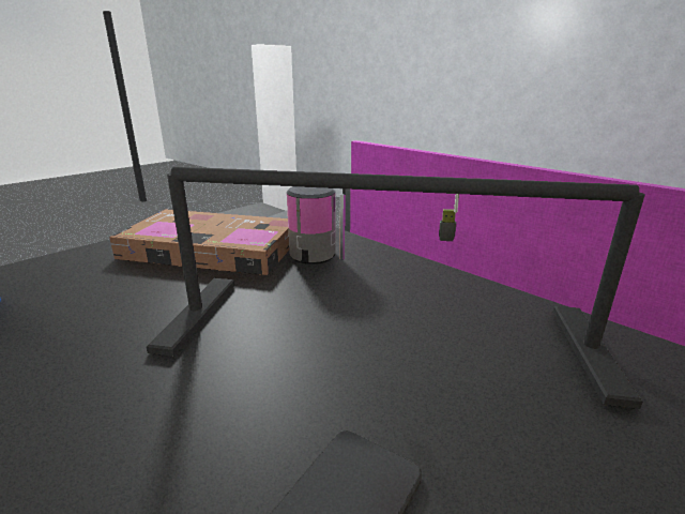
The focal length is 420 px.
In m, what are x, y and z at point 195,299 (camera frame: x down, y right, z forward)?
(0.050, -0.173, 0.496)

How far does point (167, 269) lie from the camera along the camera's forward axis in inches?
24.98

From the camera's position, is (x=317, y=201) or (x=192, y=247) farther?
(x=317, y=201)

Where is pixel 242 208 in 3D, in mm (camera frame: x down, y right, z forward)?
(-106, -217, 917)

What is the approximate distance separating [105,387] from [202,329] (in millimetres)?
116

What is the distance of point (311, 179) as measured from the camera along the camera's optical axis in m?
0.41

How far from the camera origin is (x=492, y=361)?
43.5 cm

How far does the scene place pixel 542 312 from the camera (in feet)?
1.72

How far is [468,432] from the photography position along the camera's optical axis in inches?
13.77

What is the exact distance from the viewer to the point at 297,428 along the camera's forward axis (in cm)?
35.2

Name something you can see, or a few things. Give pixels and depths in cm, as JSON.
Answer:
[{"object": "plug", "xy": [447, 226], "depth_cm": 41.5}, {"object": "box", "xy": [211, 241], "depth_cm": 63.5}, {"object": "can", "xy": [311, 224], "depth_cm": 62.2}]

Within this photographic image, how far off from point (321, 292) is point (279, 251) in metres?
0.13

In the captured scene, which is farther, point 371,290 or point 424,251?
point 424,251

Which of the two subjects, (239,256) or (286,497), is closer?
(286,497)

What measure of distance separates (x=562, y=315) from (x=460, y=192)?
219mm

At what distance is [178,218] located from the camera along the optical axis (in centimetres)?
45.6

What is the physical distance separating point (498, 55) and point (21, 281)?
261.9cm

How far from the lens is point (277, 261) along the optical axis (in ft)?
2.14
